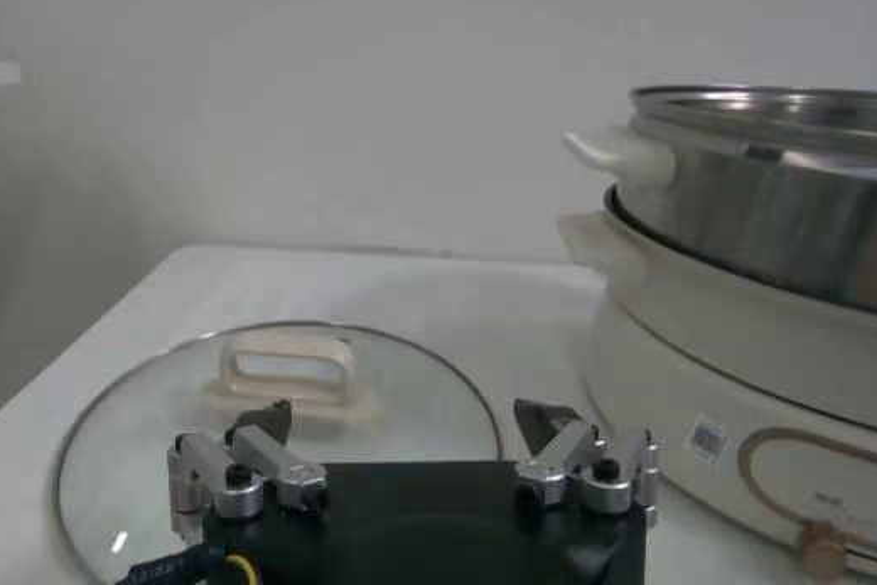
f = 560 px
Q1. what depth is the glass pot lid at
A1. 359 mm

